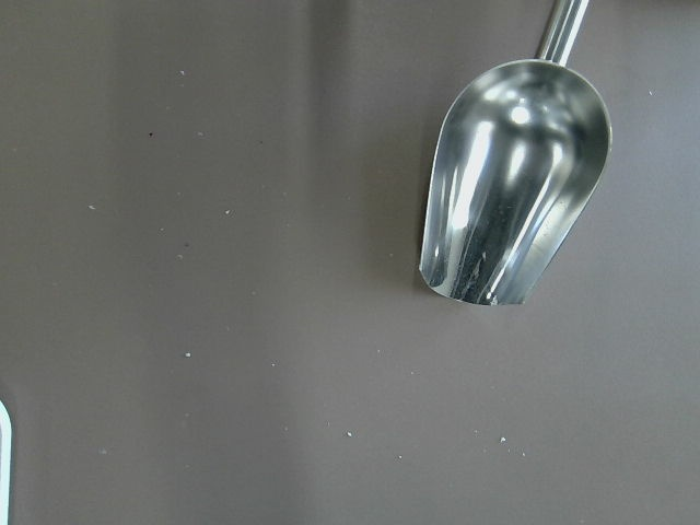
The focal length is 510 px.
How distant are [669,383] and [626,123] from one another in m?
0.179

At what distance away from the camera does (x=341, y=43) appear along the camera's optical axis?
32.4 centimetres

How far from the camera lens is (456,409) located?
1.118 ft

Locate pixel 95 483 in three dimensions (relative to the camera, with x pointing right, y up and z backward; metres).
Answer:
(-0.169, -0.148, -0.334)

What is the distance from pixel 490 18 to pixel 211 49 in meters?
0.180

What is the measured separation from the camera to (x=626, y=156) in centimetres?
33.4

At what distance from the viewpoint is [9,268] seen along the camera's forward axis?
32.4cm

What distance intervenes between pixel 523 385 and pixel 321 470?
148 millimetres

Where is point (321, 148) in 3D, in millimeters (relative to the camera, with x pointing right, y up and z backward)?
(-20, 73, -327)

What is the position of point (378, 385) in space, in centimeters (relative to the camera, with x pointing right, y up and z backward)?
(1.8, -8.3, -33.8)

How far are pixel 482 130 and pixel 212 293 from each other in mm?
199

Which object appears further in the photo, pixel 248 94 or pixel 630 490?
pixel 630 490

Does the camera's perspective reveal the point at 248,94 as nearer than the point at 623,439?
Yes

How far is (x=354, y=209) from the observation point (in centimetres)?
33.0

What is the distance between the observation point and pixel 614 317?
0.341 metres

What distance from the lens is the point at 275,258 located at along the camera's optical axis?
33.0 cm

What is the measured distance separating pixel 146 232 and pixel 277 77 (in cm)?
13.1

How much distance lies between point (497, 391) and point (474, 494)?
0.241 feet

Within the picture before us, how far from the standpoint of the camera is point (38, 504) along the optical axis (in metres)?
0.334

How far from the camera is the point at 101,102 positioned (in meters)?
0.320
